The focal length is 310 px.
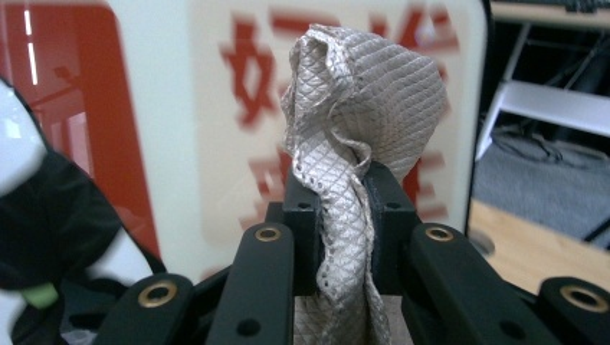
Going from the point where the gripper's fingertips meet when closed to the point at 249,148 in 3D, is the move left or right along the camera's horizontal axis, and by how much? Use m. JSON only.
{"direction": "left", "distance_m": 0.031}

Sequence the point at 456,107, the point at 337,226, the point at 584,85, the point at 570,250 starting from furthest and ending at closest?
the point at 584,85 → the point at 570,250 → the point at 456,107 → the point at 337,226

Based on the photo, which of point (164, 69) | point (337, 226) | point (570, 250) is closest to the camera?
point (337, 226)

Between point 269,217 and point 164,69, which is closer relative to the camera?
point 269,217

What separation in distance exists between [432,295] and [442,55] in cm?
11.0

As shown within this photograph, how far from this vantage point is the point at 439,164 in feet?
0.488

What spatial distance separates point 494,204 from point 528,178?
1.058 ft

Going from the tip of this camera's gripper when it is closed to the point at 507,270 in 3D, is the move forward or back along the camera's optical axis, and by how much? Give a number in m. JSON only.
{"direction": "forward", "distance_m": 0.239}

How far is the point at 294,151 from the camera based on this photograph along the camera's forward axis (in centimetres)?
9.0

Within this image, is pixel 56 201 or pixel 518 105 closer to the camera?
pixel 56 201

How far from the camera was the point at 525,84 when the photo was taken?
1.472 metres

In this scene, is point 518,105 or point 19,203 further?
point 518,105

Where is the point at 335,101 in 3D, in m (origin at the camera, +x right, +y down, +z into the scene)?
(0.008, -0.019, 0.083)

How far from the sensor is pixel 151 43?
0.363 feet

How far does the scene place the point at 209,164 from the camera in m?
0.125

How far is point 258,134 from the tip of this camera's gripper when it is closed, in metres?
0.037

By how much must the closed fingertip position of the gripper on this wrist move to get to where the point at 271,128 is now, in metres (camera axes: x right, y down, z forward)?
(-0.022, -0.024, 0.014)

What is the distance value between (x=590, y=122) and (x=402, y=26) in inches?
70.55

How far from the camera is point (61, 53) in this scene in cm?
10.6

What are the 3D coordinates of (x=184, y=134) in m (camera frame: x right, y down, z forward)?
(-0.046, -0.014, 0.120)

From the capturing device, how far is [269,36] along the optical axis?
4.64 inches

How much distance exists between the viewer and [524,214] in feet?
4.218

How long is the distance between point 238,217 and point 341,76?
7.9 centimetres

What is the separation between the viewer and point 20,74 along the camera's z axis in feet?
0.346

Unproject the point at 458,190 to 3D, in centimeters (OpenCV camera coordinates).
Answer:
(7.6, 0.9, 15.5)

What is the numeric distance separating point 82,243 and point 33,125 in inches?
1.84

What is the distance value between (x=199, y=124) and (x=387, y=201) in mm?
78
